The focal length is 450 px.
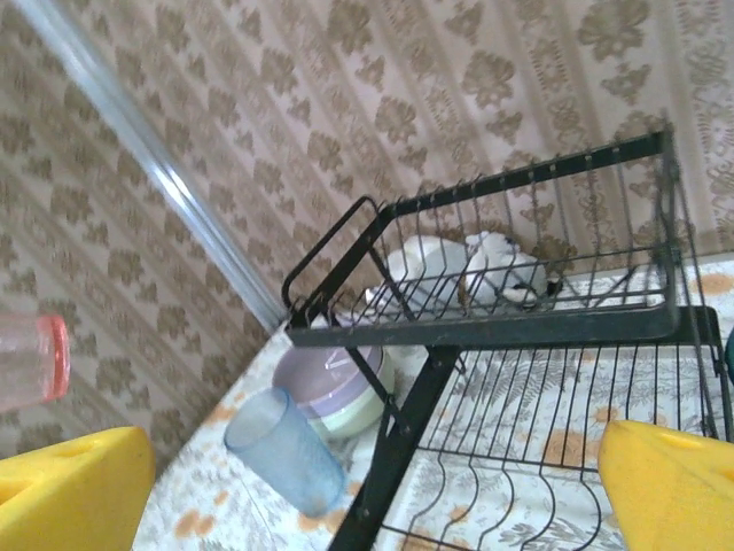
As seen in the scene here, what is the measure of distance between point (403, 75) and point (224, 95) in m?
0.321

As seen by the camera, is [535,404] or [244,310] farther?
[244,310]

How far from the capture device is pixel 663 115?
499mm

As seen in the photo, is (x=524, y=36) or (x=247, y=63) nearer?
(x=524, y=36)

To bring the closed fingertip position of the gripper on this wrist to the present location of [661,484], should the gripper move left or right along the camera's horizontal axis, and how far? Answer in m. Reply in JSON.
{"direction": "right", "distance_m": 0.049}

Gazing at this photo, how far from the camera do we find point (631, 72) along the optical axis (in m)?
0.487

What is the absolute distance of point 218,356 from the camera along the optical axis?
0.938m

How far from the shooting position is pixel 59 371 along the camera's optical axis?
29.7cm

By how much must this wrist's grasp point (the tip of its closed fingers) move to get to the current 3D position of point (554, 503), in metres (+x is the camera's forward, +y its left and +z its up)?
(0.302, -0.163, -0.167)

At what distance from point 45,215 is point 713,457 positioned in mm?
893

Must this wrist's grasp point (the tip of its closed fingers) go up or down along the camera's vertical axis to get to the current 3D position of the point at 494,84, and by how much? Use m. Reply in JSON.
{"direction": "up", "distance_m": 0.273}

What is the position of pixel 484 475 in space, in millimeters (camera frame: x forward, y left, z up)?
(452, -116, -203)

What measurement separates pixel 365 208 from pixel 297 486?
445 millimetres

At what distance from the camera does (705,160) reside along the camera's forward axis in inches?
19.99

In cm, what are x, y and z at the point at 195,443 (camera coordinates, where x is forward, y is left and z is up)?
(76.5, 30.1, -28.9)

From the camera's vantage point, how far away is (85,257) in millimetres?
765

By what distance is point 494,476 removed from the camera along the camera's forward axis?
44.5cm

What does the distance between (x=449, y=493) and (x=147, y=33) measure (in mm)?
806

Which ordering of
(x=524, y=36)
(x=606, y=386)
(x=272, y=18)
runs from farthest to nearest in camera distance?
(x=272, y=18) → (x=524, y=36) → (x=606, y=386)

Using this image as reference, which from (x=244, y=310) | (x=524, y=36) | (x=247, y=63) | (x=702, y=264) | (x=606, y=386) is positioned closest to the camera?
(x=606, y=386)

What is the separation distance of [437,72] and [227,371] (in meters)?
0.713

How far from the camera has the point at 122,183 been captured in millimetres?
833

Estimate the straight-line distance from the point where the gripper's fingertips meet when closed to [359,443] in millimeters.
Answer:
514

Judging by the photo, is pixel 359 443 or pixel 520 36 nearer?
pixel 520 36

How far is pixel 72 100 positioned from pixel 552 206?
0.827 metres

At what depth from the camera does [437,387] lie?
1.785ft

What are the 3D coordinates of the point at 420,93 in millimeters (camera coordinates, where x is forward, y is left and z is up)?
(600, -67, 244)
